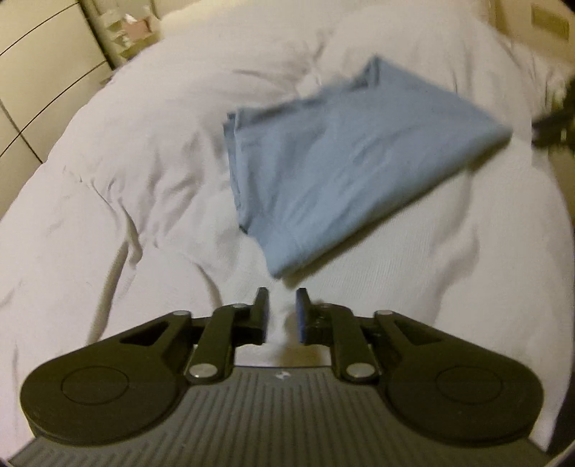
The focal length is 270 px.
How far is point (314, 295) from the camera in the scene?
173 mm

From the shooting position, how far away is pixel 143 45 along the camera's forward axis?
1096 mm

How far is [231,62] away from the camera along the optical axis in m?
0.394

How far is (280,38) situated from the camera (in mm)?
441

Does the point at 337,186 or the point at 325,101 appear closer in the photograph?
the point at 337,186

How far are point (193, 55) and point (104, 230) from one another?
0.406 meters

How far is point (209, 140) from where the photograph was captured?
29.1 cm

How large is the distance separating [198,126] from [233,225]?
15.2 centimetres

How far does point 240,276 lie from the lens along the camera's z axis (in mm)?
205

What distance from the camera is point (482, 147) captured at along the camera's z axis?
18.9 cm

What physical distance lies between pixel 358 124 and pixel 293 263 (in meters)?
0.169

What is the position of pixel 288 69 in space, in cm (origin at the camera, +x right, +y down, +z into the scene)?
(0.2, -26.7, 38.4)

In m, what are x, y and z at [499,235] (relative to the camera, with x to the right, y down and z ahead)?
(0.160, 0.004, 0.153)

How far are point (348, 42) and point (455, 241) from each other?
1.281 feet

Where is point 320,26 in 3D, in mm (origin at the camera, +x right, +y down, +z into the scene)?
(70, -431, 438)

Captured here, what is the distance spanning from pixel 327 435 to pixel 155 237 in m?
0.273

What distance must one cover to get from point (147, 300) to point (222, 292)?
78 mm

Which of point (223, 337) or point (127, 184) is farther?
point (127, 184)

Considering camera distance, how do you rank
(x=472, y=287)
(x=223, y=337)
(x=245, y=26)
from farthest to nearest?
(x=245, y=26) > (x=472, y=287) > (x=223, y=337)

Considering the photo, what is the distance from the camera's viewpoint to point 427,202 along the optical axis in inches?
7.25

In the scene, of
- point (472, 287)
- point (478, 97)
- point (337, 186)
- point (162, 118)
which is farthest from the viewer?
point (162, 118)

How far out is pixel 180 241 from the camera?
24.9cm
